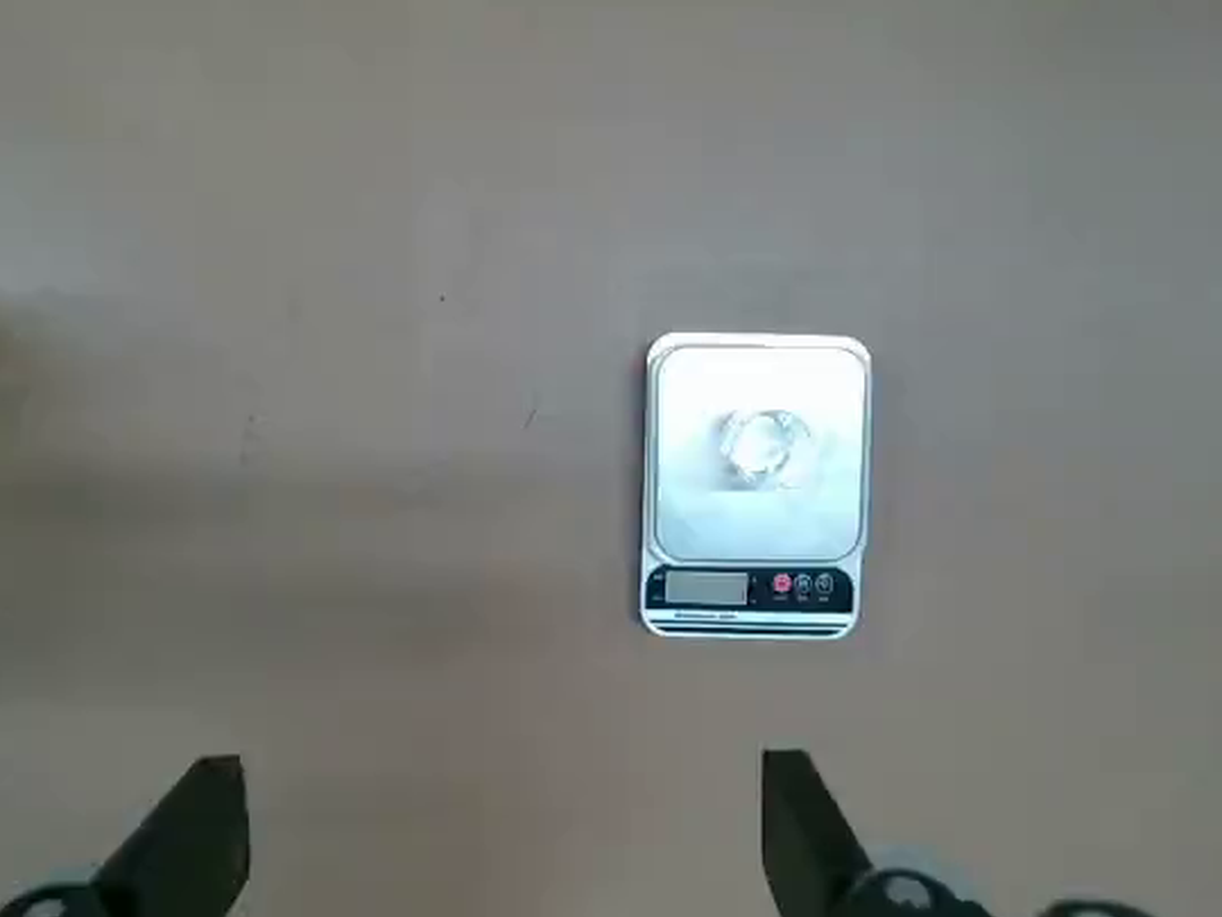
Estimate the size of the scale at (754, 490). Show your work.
True size: about 20.1 cm
Opposite edges: (752, 636), (760, 335)
Apparent size = sqrt((760 - 752)^2 + (636 - 335)^2) = 301 px
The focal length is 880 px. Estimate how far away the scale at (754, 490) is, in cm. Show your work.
Distance = focal length * true size / apparent size = 880 * 20.1 / 301 = 58.8 cm
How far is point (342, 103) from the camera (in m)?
0.580
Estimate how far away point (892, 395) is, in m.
0.593
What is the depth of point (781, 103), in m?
0.578
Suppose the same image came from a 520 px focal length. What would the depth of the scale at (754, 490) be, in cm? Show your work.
Distance = focal length * true size / apparent size = 520 * 20.1 / 301 = 34.7 cm
